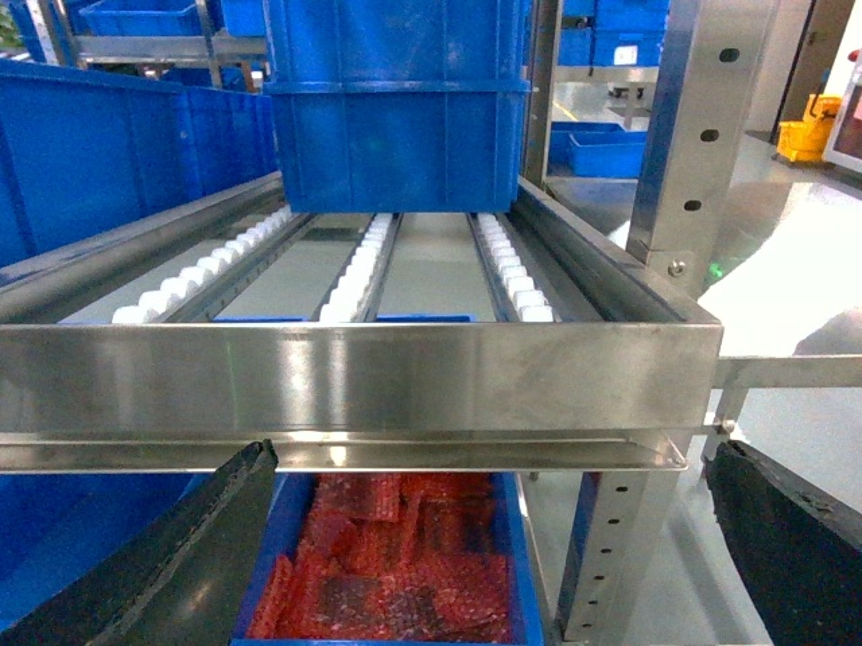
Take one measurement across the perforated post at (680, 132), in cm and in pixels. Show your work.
Physical size ≈ 6.4 cm
Opposite edges: (649, 124), (738, 149)
Size in the image = √((738 − 649)² + (149 − 124)²) = 92 px
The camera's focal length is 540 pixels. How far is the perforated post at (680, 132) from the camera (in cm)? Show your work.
Distance = focal length × physical size ÷ size in the image = 540 × 6.4 ÷ 92 = 37.6 cm
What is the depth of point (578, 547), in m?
0.618
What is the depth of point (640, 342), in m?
0.294
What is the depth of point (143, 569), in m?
0.066
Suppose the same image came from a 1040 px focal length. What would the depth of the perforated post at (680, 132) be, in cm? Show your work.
Distance = focal length × physical size ÷ size in the image = 1040 × 6.4 ÷ 92 = 72.3 cm
